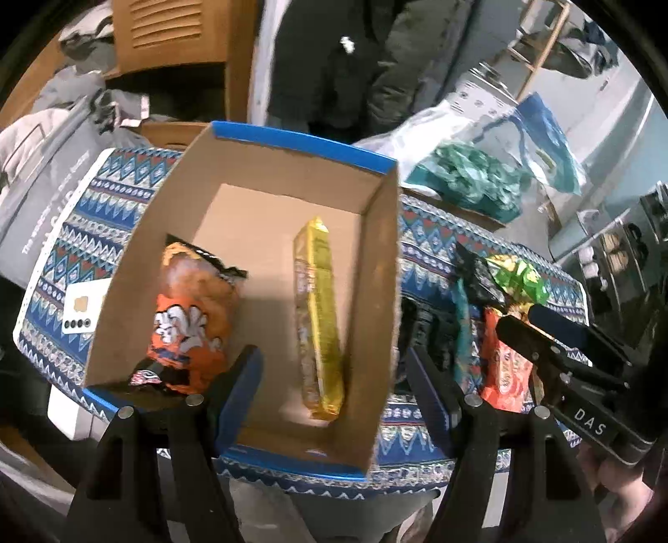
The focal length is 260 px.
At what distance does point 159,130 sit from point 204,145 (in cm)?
62.9

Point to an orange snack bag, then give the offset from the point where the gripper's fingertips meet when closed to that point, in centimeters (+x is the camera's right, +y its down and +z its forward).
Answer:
(188, 322), offset (-11.9, -0.1, 5.5)

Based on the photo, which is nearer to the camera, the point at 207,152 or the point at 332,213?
the point at 207,152

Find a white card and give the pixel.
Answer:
(84, 305)

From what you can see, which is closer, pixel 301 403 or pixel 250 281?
pixel 301 403

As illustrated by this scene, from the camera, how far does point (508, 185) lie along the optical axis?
427mm

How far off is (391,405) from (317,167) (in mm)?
285

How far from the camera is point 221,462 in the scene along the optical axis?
0.19m

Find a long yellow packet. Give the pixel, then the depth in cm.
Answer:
(320,318), 24.5 cm

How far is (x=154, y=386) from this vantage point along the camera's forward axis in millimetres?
161

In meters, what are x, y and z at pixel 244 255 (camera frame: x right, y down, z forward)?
(-0.108, -0.031, 0.298)

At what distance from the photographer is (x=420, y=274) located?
0.33m

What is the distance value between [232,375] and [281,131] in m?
0.25

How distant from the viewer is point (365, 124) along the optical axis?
0.47m

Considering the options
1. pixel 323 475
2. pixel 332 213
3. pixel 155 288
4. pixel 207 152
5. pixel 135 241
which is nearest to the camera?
pixel 323 475

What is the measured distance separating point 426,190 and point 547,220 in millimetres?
1490

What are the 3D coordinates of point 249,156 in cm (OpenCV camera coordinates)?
(-10.5, -15.5, 28.1)

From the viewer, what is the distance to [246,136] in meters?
0.25

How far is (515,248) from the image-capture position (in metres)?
0.40

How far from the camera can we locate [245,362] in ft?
0.31
